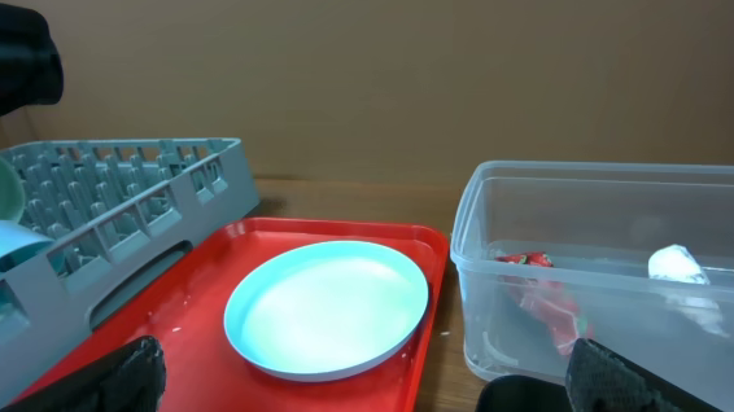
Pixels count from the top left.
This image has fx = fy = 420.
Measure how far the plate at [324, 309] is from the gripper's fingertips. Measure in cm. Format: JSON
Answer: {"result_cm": 30.9}
